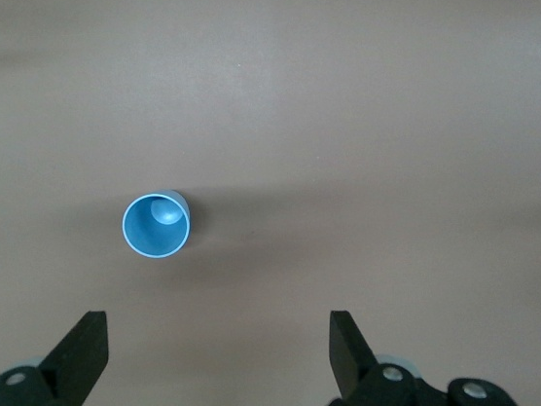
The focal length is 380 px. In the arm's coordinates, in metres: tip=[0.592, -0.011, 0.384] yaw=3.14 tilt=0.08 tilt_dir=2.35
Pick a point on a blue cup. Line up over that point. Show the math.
Blue cup: at (157, 220)
Going straight down, the gripper lands at: (220, 180)
Offset right in the picture ≈ -0.093 m
Offset up in the picture ≈ -0.054 m
Picture right, in the arm's axes = (cos(yaw), sin(yaw)) = (cos(3.14), sin(3.14)) = (-1.000, 0.002)
Picture up, in the arm's axes = (-sin(yaw), cos(yaw)) = (-0.002, -1.000)
Move = offset right × picture right + offset up × picture up = -0.093 × (-1.000, 0.002) + (-0.054) × (-0.002, -1.000) = (0.093, 0.054) m
Goal = tip + move = (0.592, -0.011) + (0.093, 0.054) = (0.685, 0.043) m
Length of the move = √(0.093² + 0.054²) = 0.108 m
Lined up before the move (within 0.02 m)? 0.108 ≥ 0.02, so no
